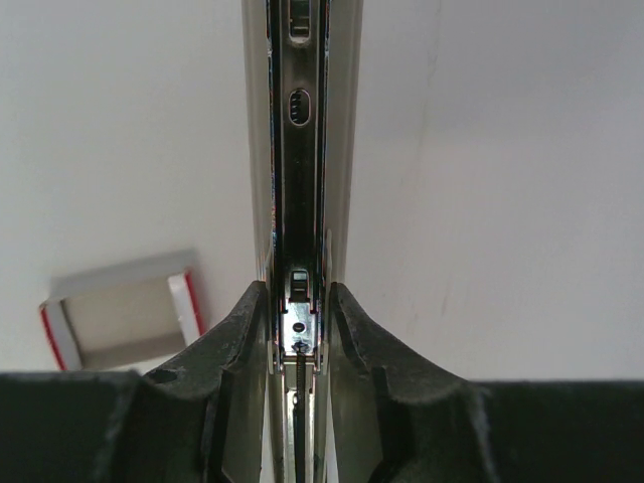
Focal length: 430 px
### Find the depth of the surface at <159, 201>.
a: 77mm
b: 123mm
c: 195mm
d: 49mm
c

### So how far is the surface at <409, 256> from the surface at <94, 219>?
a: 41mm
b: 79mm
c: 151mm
c

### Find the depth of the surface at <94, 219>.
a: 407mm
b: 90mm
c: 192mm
c

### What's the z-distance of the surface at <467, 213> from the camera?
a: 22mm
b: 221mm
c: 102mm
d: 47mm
b

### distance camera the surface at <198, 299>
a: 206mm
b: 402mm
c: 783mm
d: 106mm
a

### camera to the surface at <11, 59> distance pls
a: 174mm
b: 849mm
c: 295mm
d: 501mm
a

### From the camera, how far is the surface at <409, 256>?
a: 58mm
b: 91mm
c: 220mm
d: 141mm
c

